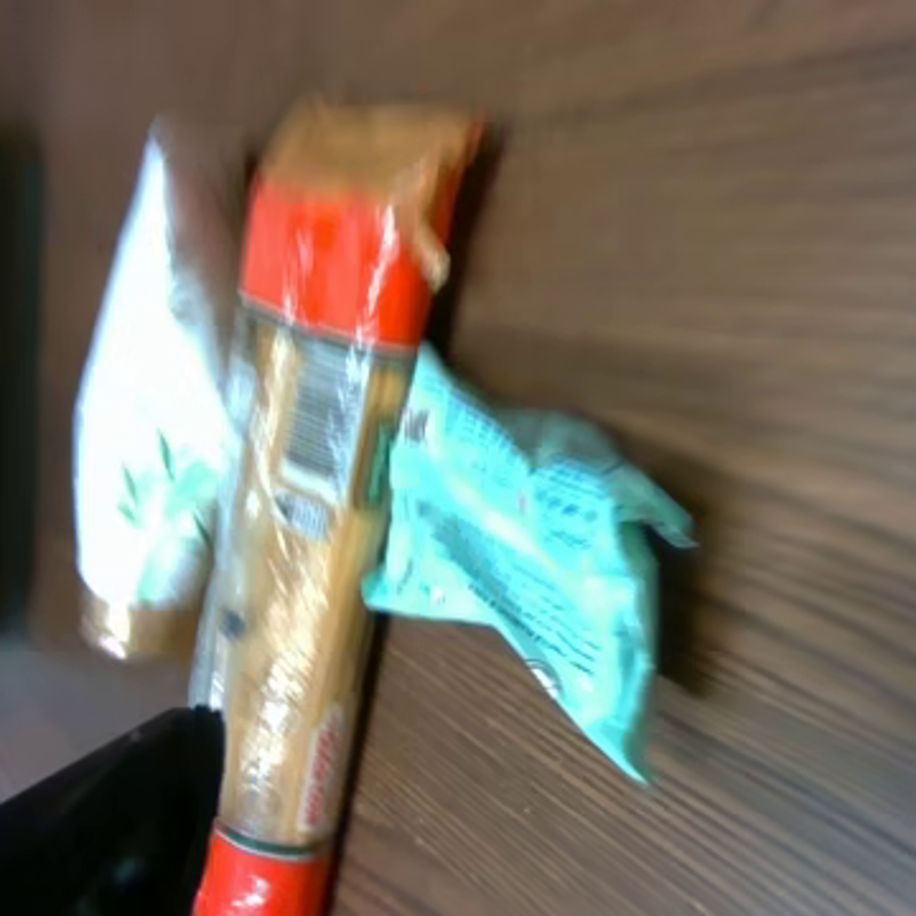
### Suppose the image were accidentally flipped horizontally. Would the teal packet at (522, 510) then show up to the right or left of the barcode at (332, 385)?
Left

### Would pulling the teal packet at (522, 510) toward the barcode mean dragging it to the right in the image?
No

